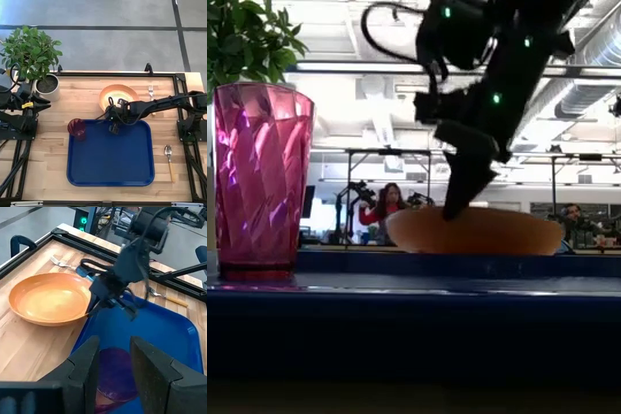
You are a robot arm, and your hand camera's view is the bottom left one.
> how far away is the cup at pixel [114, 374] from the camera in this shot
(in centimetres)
That's 28.2 centimetres.
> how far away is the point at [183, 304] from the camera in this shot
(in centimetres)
That's 76.2 centimetres.
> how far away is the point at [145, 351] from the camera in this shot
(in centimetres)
That's 8.3 centimetres.
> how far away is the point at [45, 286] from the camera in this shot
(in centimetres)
That's 58.8 centimetres.
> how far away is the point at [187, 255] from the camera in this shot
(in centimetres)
That's 303.6 centimetres.
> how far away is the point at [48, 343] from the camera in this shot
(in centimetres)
That's 47.3 centimetres.
